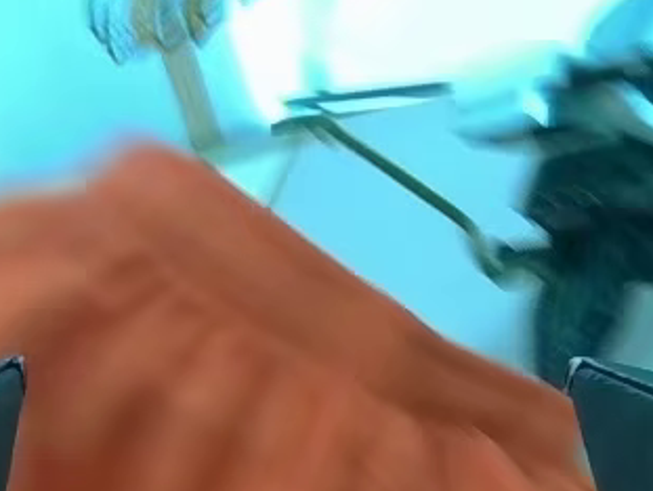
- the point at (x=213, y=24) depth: 30 in
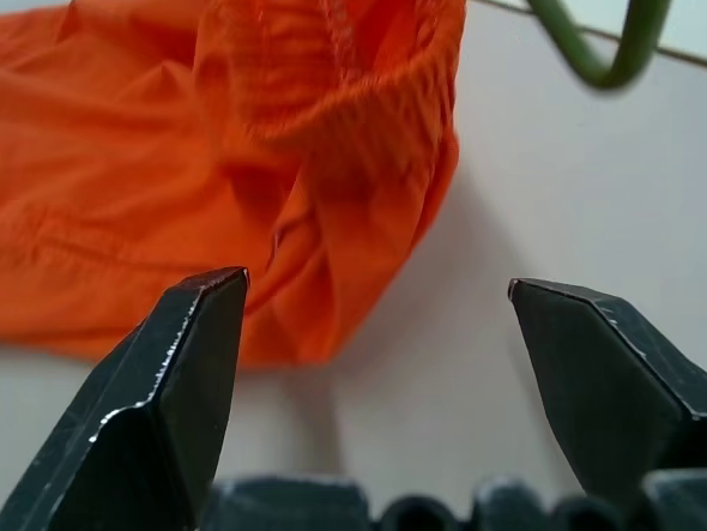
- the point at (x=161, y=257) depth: 6 in
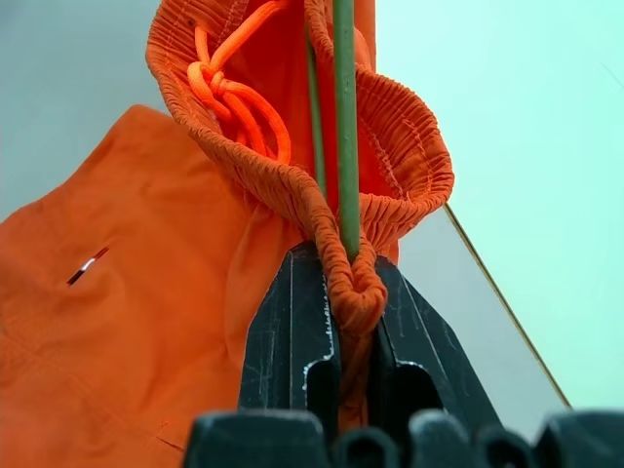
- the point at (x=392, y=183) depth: 5 in
